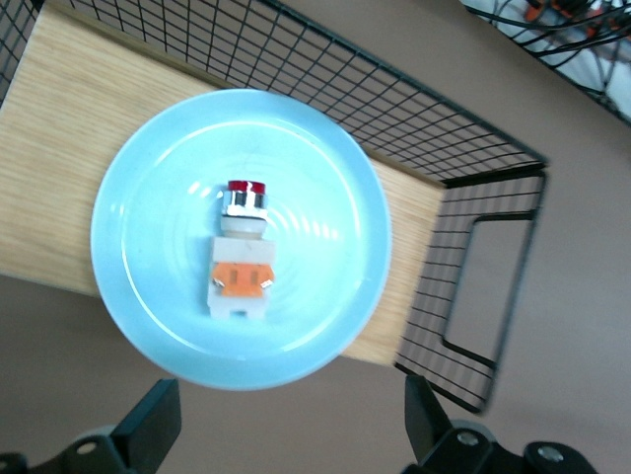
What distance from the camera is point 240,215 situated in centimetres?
22.6

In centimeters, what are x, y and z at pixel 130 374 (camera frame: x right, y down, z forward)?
(-18.8, 13.4, 38.0)

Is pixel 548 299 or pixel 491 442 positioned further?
pixel 548 299

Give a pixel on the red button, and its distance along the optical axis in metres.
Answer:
(241, 251), 0.226 metres

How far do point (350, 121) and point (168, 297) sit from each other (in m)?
0.317

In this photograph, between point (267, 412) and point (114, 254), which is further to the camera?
point (267, 412)

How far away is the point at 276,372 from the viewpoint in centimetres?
24.6

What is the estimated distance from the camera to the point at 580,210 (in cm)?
60.4

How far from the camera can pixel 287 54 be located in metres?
0.425

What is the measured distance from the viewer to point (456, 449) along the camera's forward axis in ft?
0.326

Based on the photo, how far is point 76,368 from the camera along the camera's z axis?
363mm

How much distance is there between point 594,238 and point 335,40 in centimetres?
63.2

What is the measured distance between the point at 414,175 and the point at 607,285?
549mm

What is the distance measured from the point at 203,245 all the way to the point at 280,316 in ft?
0.224

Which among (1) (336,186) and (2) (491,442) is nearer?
(2) (491,442)

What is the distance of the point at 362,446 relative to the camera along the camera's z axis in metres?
0.481

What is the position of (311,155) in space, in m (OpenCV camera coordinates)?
(-0.005, -0.058, 0.258)

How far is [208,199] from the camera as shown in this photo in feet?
0.785

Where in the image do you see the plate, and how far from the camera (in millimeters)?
[159, 226], 229 millimeters
